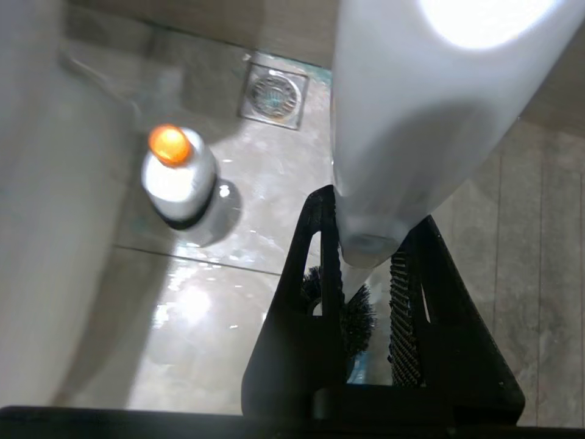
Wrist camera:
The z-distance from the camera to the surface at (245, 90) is 663 mm.
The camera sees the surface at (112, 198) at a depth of 558 mm.
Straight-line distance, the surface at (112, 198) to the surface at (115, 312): 154 mm.
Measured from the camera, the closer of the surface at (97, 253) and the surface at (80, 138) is the surface at (80, 138).
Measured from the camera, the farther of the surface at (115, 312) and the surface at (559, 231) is the surface at (559, 231).
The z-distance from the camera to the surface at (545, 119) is 680 mm.
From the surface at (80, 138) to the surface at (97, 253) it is 168 mm.
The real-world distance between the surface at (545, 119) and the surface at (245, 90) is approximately 538 mm.
